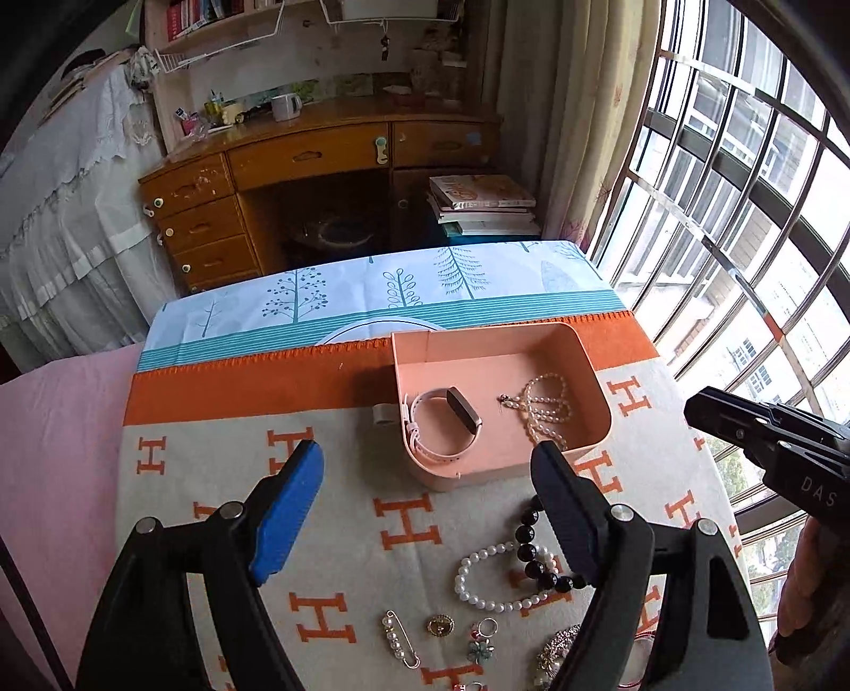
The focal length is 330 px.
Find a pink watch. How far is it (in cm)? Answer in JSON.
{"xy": [458, 404], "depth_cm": 27.7}
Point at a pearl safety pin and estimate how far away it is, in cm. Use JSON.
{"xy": [391, 620], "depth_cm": 18.8}
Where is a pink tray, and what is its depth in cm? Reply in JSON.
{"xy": [488, 363], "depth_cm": 32.6}
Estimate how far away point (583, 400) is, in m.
0.285
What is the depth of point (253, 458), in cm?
26.1
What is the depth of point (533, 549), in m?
0.212
